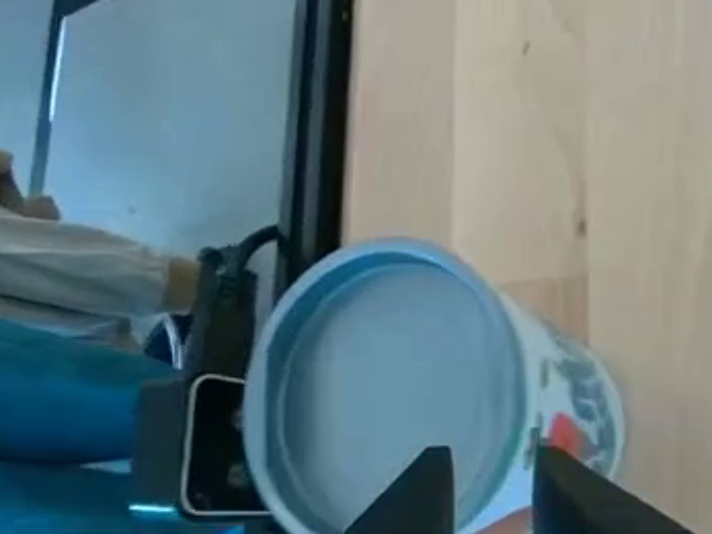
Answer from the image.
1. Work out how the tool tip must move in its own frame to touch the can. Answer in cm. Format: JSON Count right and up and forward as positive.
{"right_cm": -1.8, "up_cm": 0.7, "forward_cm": 3.6}
